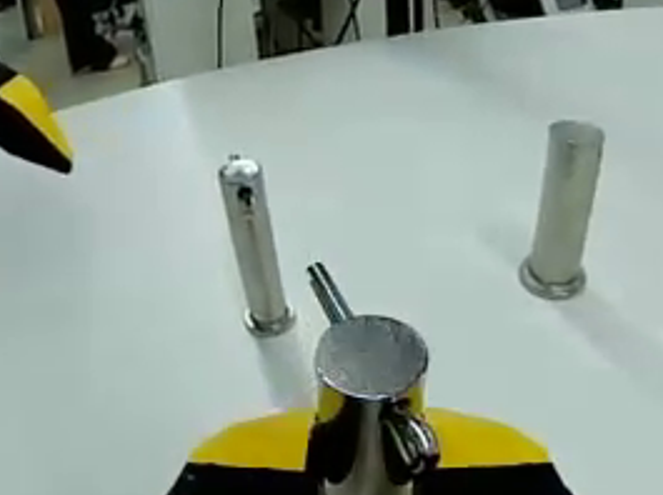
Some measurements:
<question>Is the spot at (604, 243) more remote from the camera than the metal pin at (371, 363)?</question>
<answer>Yes.</answer>
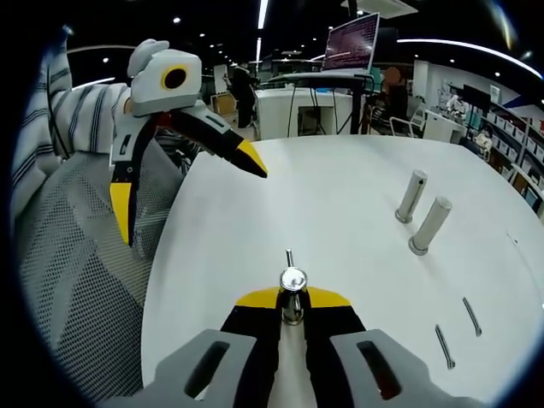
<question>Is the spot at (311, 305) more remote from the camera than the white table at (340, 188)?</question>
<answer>No.</answer>
